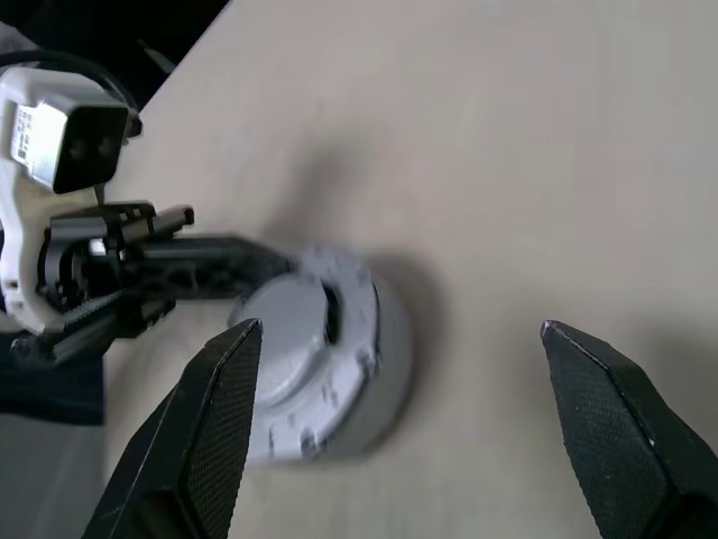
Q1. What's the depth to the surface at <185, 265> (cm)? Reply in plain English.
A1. The depth of the surface at <185, 265> is 19.0 cm.

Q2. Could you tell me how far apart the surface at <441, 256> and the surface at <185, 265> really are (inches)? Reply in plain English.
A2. The actual distance between the surface at <441, 256> and the surface at <185, 265> is close to 4.3 in.

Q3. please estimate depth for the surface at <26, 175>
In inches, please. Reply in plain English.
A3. Relative to the camera, the surface at <26, 175> sits at a depth of 7.0 in.

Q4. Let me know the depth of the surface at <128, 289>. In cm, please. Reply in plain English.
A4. In camera coordinates, the surface at <128, 289> has a depth of 19.4 cm.

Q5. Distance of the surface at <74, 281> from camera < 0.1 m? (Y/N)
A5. N.

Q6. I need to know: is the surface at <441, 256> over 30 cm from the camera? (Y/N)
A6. N.

